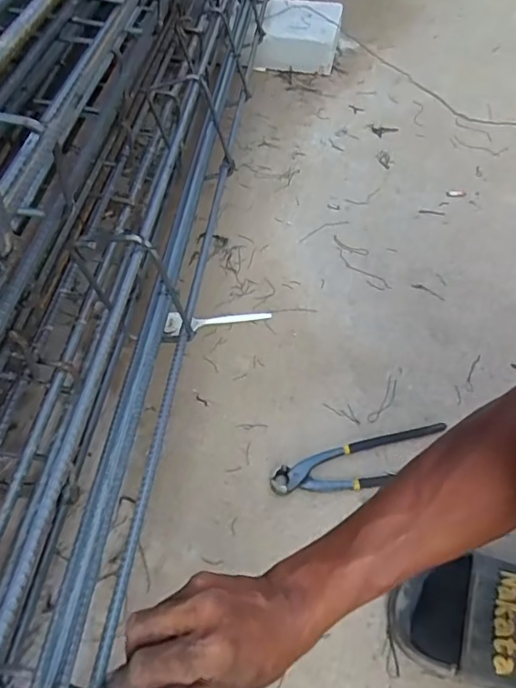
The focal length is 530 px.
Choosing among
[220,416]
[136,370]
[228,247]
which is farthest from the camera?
[228,247]

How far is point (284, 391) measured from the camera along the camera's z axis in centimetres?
65.5

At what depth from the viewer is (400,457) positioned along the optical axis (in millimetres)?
608

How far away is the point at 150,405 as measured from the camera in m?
0.644

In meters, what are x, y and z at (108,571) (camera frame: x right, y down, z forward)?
(-0.150, 0.228, 0.548)

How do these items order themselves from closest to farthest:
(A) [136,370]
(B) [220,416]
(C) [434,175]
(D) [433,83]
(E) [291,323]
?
(A) [136,370] < (B) [220,416] < (E) [291,323] < (C) [434,175] < (D) [433,83]

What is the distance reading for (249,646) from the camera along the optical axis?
0.336 m

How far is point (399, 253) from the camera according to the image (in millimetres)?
780

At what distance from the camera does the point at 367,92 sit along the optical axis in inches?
40.58

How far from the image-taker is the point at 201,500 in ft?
1.907

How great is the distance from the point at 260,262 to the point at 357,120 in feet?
1.353

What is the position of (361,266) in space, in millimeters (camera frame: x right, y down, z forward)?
(152, -114, 767)

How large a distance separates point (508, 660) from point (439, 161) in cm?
75.6

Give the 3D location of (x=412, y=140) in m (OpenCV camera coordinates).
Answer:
(0.287, -0.377, 0.952)

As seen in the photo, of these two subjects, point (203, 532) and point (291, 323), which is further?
point (291, 323)

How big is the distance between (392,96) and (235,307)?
0.616 meters

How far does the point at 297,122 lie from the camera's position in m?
0.976

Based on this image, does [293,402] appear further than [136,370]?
Yes

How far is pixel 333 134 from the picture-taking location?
3.114 ft

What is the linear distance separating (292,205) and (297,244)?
81mm

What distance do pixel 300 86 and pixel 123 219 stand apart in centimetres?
67.5

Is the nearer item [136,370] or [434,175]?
[136,370]

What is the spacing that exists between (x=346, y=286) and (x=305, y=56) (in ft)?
1.900
